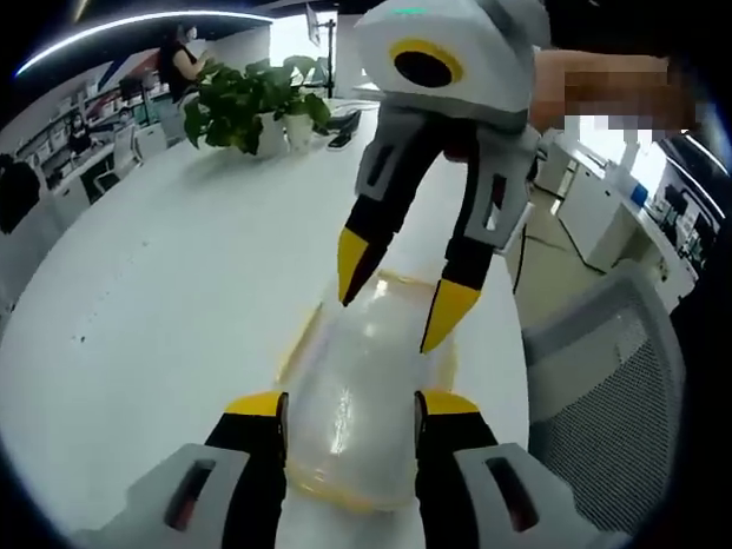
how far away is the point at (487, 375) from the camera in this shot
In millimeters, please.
That's 230 millimeters.
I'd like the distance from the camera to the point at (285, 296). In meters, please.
I'd say 0.279 meters.
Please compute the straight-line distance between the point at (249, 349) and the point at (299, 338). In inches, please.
Estimated: 2.2 inches.
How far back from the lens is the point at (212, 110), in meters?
0.380 meters from the camera.
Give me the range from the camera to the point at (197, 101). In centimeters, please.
The point at (197, 101) sits about 35.8 centimeters away.
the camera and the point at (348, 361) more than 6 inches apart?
yes
